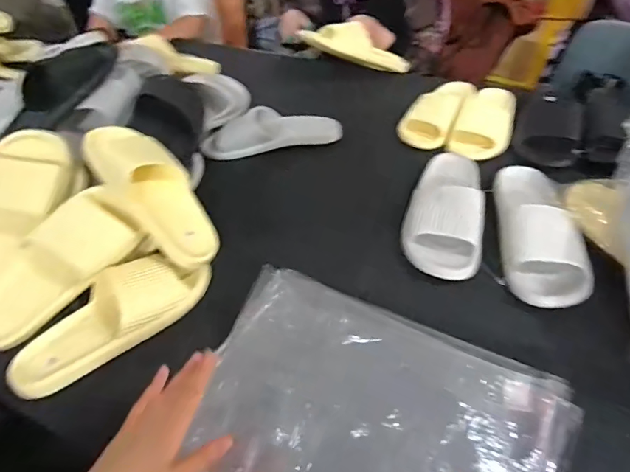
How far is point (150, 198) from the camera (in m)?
0.598
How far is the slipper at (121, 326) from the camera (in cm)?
57.8
